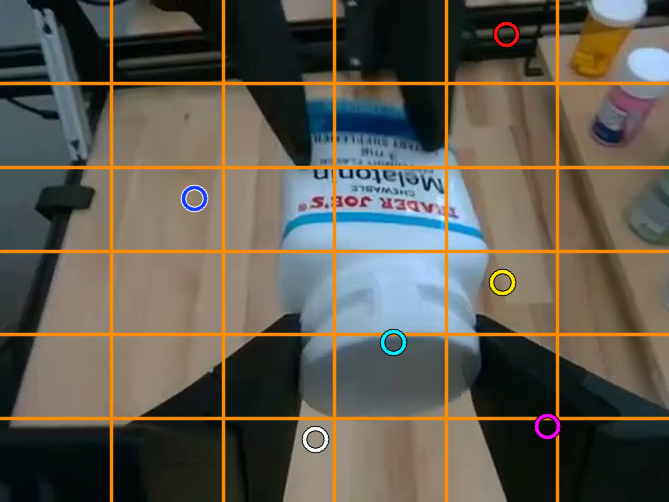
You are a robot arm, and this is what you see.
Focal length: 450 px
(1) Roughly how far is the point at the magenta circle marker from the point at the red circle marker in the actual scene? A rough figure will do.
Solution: 57 cm
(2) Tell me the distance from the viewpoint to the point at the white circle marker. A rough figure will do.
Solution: 35 cm
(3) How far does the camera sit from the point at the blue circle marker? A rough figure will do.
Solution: 47 cm
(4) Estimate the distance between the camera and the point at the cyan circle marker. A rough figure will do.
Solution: 8 cm
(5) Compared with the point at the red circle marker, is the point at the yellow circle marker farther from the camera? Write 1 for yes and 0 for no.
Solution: 0
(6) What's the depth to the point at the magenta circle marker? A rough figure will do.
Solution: 7 cm
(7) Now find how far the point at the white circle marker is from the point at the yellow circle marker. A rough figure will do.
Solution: 21 cm
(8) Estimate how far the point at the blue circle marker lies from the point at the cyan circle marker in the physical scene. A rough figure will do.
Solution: 43 cm
